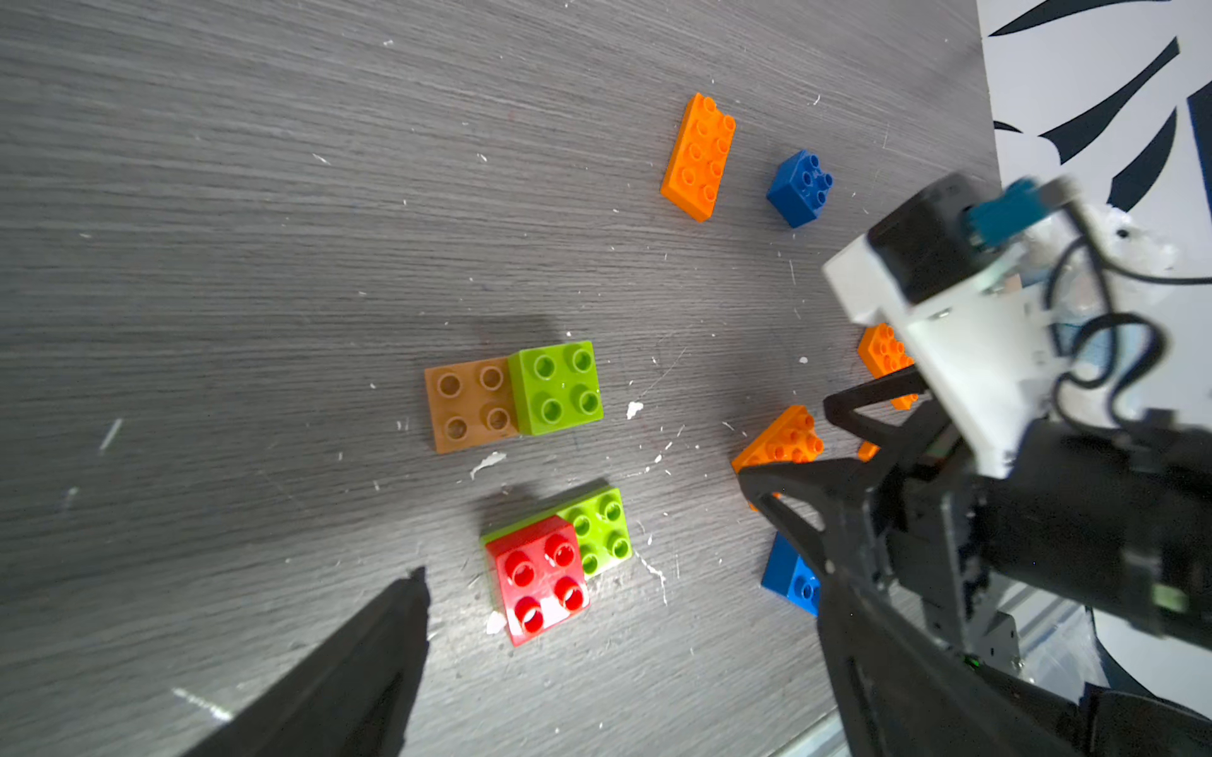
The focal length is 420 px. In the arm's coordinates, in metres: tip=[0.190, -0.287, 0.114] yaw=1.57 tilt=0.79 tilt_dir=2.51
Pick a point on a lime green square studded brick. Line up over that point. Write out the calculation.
Lime green square studded brick: pixel (553, 374)
Spot straight below the gripper: (500, 527)
Offset right in the picture ≈ 0.012 m
Offset up in the picture ≈ 0.057 m
Picture right, in the arm's axes = (cos(yaw), sin(yaw)) = (cos(1.57), sin(1.57)) = (0.001, 1.000)
Picture up, in the arm's axes = (-sin(yaw), cos(yaw)) = (-1.000, 0.001)
Move = offset right · picture right + offset up · picture up = 0.012 · (0.001, 1.000) + 0.057 · (-1.000, 0.001) = (-0.057, 0.012) m
Goal = tip + move = (0.190, -0.287) + (-0.057, 0.012) = (0.133, -0.275) m
Length of the move = √((-0.057)² + 0.012²) = 0.058 m
Lined up before the move (within 0.02 m)? 0.058 ≥ 0.02, so no
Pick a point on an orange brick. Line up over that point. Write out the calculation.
Orange brick: pixel (704, 135)
Spot straight below the gripper: (500, 527)
Offset right in the picture ≈ 0.108 m
Offset up in the picture ≈ 0.193 m
Picture right, in the arm's axes = (cos(yaw), sin(yaw)) = (cos(1.57), sin(1.57)) = (0.001, 1.000)
Picture up, in the arm's axes = (-sin(yaw), cos(yaw)) = (-1.000, 0.001)
Move = offset right · picture right + offset up · picture up = 0.108 · (0.001, 1.000) + 0.193 · (-1.000, 0.001) = (-0.193, 0.108) m
Goal = tip + move = (0.190, -0.287) + (-0.193, 0.108) = (-0.003, -0.179) m
Length of the move = √((-0.193)² + 0.108²) = 0.221 m
Lined up before the move (within 0.02 m)? 0.221 ≥ 0.02, so no
